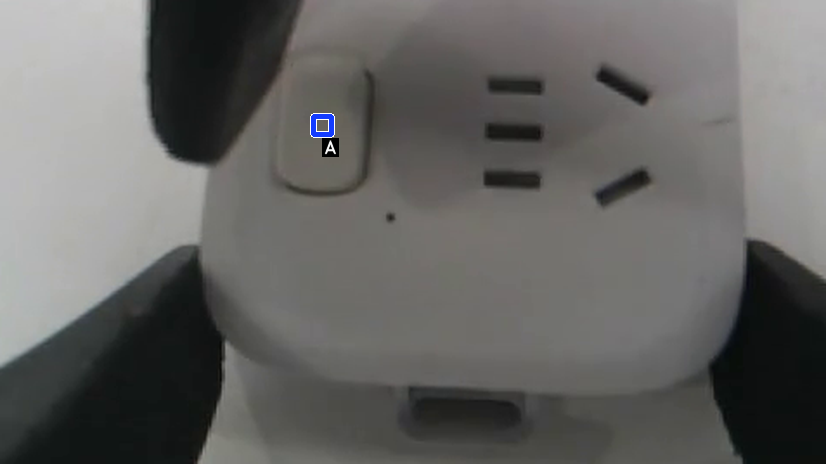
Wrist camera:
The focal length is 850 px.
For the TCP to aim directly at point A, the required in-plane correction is 1.9cm left and 3.4cm up.
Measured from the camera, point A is 10.5cm away.
